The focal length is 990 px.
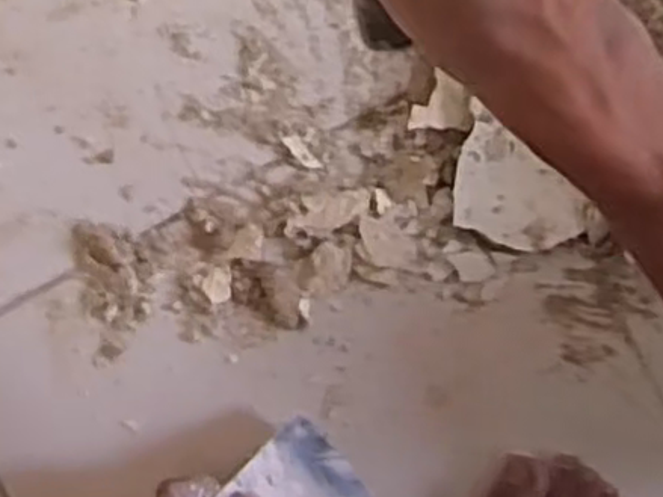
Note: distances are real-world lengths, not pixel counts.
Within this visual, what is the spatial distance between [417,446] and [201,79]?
0.271 meters

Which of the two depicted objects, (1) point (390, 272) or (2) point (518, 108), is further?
(1) point (390, 272)

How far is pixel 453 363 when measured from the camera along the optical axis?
632mm

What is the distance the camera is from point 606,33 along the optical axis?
1.096 ft

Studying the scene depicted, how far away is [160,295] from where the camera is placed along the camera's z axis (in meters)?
0.629

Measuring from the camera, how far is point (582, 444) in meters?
0.648

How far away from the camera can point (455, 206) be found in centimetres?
62.6

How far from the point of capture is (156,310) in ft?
2.063

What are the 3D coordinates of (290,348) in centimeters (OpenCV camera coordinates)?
(-2.6, 6.3, 63.0)

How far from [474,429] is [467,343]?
0.054m

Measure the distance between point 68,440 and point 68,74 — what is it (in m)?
0.235

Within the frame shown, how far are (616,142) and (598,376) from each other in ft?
1.132

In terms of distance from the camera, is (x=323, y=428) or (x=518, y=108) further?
(x=323, y=428)

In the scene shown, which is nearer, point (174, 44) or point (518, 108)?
point (518, 108)

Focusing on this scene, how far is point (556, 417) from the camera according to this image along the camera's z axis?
0.644 metres

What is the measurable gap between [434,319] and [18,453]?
281 millimetres

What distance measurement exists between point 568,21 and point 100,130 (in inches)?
14.90

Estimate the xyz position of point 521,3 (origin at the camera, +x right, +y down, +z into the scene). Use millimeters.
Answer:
(57, -73, 315)

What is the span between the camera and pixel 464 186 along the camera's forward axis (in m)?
0.623

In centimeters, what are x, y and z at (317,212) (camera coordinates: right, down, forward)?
(-0.9, -2.2, 63.2)

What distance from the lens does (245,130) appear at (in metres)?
0.640
